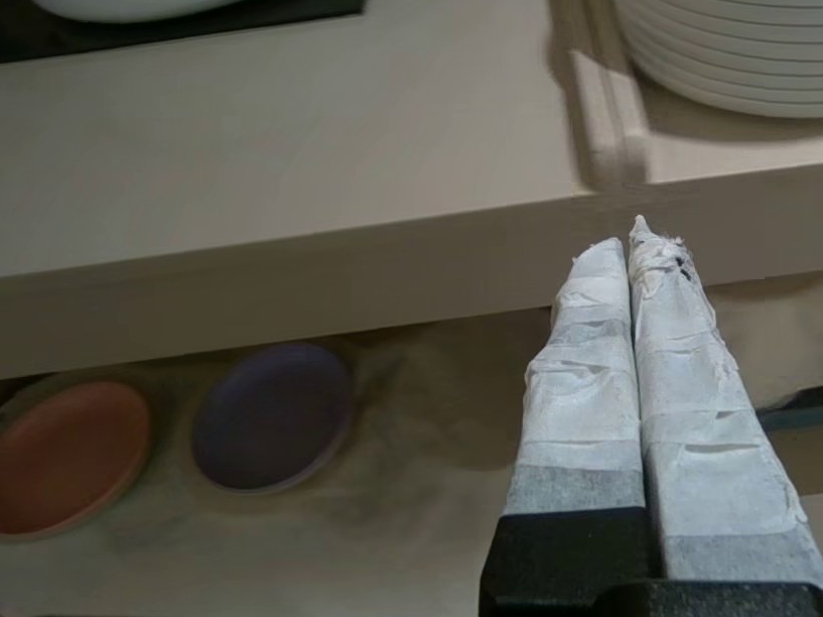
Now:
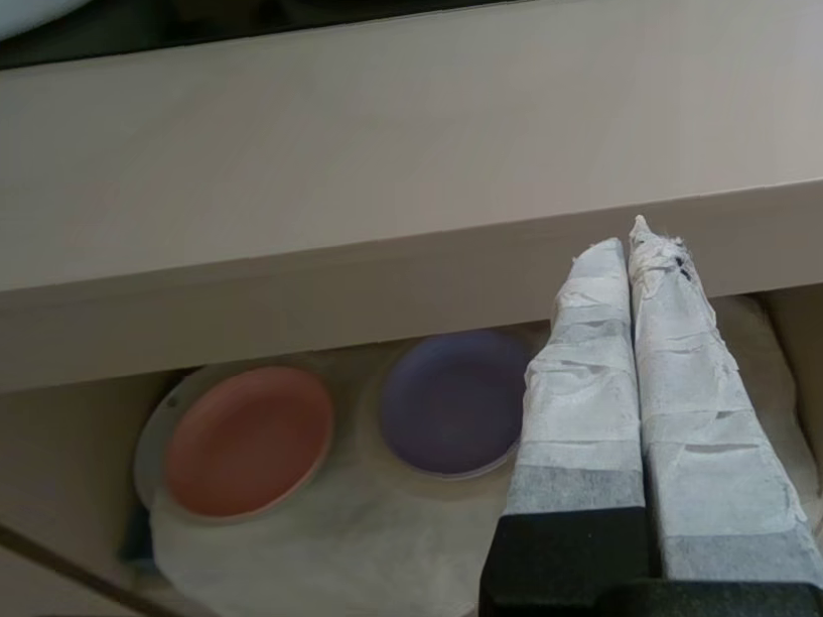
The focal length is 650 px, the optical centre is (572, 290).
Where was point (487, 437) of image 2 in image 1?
[291, 453]
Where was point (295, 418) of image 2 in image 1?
[114, 434]
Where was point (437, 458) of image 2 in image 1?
[242, 474]
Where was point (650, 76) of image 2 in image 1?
[322, 109]
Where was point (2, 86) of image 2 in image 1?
out of view
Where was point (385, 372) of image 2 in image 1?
[208, 388]
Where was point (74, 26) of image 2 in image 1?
out of view
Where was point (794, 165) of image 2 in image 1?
[397, 203]
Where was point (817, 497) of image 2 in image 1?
hidden
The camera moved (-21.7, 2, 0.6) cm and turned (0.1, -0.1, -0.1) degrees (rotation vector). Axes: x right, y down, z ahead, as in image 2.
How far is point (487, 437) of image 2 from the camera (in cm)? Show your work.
In image 1: (291, 453)
Lens distortion: small
Without the rotation = (291, 453) rotated by (-0.1, 0.1, 0.1) degrees = (292, 454)
Disparity in x = 292 - 487 = -195 px
Pixels from centre = 292 - 572 = -280 px
Depth = (focal length * move right - pixels from centre * move ahead) / disparity = (650 * (-21.7) - (-280) * 0.6) / (-195) = (-14105 - (-168)) / (-195) = -13937 / (-195) = 71.5 cm
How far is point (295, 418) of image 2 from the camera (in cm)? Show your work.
In image 1: (114, 434)
Lens distortion: small
Without the rotation = (114, 434) rotated by (-0.1, 0.1, 0.1) degrees = (115, 434)
Disparity in x = 115 - 295 = -180 px
Pixels from centre = 115 - 572 = -457 px
Depth = (focal length * move right - pixels from centre * move ahead) / disparity = (650 * (-21.7) - (-457) * 0.6) / (-180) = (-14105 - (-274.2)) / (-180) = -13830.8 / (-180) = 76.8 cm
